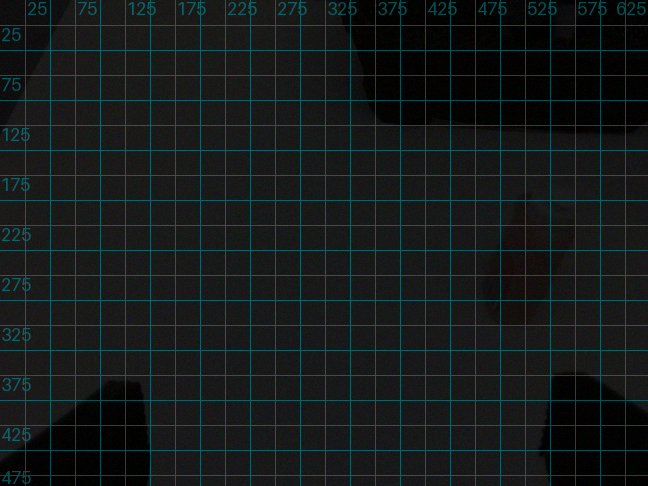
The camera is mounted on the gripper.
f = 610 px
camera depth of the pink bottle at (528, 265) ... 36 centimeters
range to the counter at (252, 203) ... 48 centimeters
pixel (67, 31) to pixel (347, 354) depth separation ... 20 centimeters
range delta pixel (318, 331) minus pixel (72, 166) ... -9 centimeters
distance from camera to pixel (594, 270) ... 44 centimeters
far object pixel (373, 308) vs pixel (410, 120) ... pixel (410, 120)
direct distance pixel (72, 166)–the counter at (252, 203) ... 15 centimeters
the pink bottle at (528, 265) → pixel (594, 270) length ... 11 centimeters
